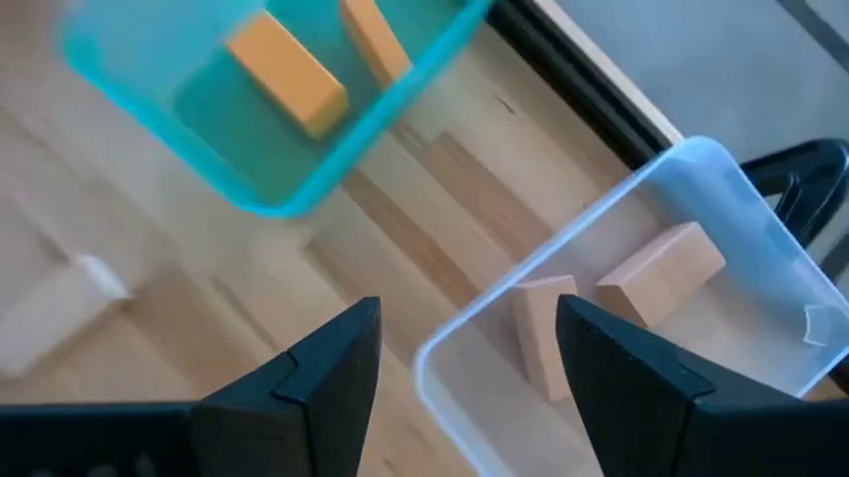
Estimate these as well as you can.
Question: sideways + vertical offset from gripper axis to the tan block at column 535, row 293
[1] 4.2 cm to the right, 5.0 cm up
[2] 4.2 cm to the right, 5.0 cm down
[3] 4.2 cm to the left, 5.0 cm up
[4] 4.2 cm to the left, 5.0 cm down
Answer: [2]

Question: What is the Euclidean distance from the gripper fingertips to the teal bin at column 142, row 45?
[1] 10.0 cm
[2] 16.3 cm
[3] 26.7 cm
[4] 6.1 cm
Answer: [3]

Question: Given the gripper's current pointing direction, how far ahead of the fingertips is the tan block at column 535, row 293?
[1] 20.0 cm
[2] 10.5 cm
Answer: [2]

